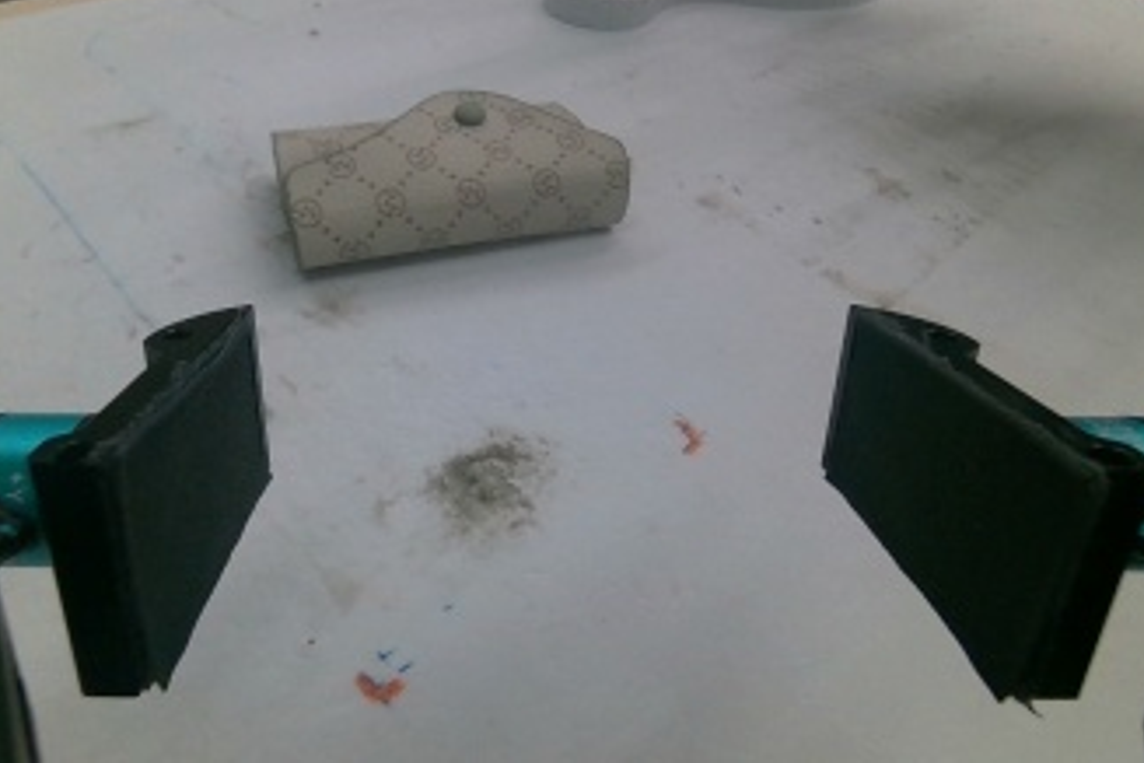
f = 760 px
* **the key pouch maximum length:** 0.11 meters
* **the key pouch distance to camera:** 0.23 meters
